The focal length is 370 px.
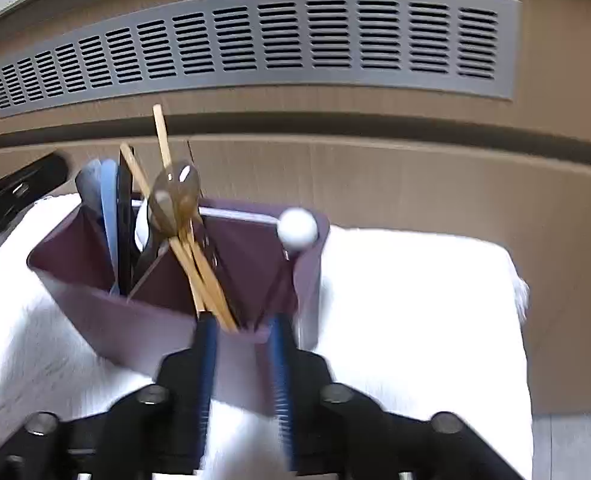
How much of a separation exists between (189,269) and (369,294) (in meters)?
0.153

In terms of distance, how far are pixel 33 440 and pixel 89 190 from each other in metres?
0.223

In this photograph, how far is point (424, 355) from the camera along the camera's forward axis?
248 millimetres

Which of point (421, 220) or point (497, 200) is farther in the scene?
point (421, 220)

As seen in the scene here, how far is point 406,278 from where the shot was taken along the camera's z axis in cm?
30.3

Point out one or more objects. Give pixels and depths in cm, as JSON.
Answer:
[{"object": "white ball-topped stick", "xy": [297, 228], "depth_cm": 18.8}, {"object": "grey vent grille", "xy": [263, 42], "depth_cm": 25.3}, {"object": "brown spoon", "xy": [176, 192], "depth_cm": 20.1}, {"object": "white towel", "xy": [425, 330], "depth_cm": 26.4}, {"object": "purple divided utensil holder", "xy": [149, 330], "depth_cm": 18.2}]

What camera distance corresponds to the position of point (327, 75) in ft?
0.860

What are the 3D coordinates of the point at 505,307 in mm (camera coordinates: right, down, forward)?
(177, 56, 269)

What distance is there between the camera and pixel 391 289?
0.973 ft

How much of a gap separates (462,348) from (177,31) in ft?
1.096

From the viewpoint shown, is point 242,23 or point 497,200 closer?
point 242,23

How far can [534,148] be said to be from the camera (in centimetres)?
26.2

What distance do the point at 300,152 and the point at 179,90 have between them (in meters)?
0.122

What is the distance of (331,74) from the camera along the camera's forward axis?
0.856 ft

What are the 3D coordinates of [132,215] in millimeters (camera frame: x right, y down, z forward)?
(-115, -17, 242)

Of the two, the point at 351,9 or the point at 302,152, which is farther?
the point at 302,152

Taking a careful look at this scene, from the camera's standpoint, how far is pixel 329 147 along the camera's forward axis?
0.307m

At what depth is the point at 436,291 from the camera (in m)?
0.289
